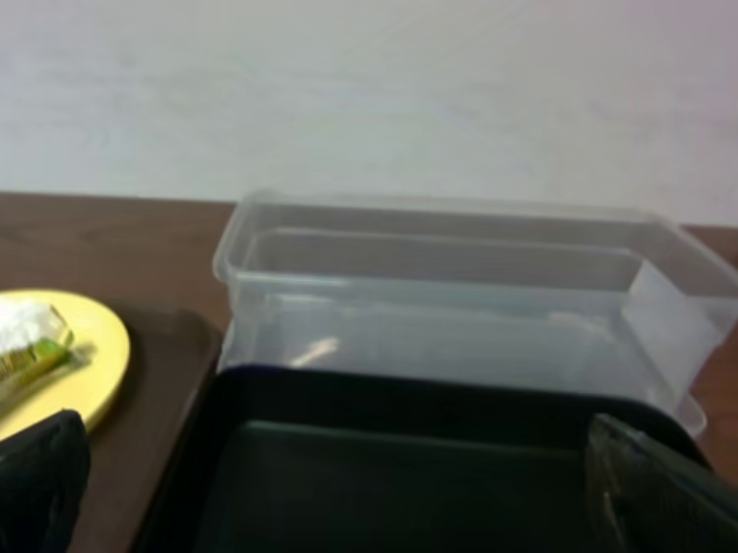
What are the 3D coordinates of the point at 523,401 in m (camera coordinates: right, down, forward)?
(0.089, 0.073, 0.298)

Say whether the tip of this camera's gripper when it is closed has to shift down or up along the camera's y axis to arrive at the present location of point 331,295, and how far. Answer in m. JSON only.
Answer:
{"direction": "up", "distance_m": 0.023}

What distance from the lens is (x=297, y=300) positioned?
286 millimetres

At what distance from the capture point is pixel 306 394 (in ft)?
0.985

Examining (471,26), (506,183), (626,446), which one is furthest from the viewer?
(506,183)

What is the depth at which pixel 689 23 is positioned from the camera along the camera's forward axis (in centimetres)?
53.6

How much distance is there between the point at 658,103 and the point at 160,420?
0.599 meters

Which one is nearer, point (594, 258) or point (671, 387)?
point (671, 387)

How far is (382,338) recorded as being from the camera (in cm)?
31.9

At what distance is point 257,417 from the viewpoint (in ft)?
1.010

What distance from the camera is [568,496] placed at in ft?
0.951

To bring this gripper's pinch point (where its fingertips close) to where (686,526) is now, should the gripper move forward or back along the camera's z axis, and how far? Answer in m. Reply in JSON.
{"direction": "back", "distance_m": 0.025}

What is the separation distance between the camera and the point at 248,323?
298mm

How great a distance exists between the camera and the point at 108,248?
1.581ft

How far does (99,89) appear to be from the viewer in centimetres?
52.4

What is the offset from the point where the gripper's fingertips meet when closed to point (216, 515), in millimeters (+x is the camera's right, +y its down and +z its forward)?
(-72, 91, 160)

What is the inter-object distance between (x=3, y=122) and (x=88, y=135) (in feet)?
0.316

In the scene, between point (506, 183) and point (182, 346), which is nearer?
point (182, 346)

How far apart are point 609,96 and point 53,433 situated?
2.048ft

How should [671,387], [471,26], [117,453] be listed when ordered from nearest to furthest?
[117,453] → [671,387] → [471,26]

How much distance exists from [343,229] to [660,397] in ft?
0.826

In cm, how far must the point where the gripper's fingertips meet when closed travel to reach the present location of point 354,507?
19.5

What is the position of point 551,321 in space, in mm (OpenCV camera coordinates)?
(112, 28, 320)

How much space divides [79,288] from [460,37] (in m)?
0.449

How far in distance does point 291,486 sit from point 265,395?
55 mm

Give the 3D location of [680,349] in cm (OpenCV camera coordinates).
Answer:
(19.4, 4.6, 32.8)
